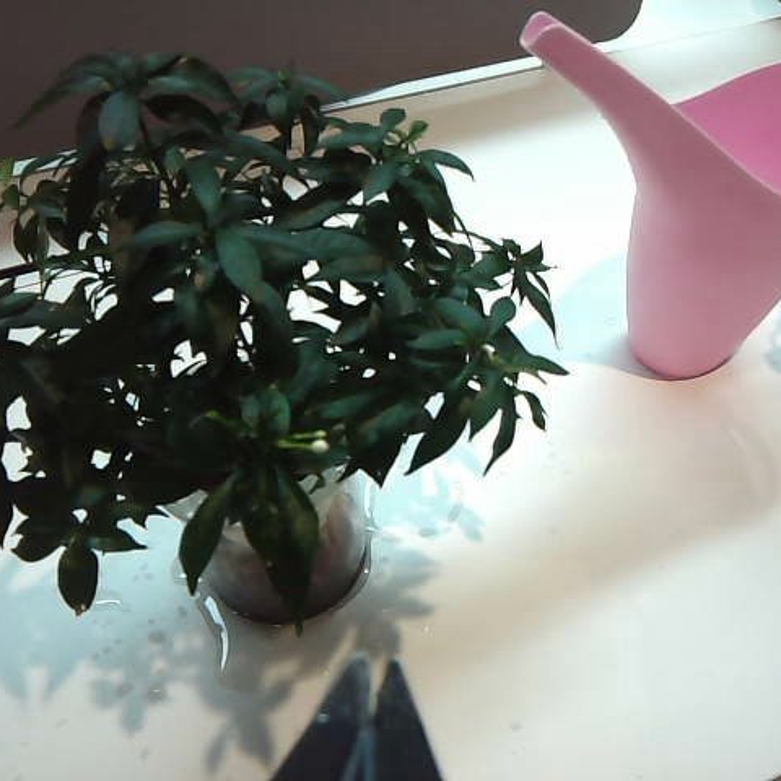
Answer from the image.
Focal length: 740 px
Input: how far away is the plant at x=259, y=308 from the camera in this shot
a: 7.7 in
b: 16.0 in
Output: a
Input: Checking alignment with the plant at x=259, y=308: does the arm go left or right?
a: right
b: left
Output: b
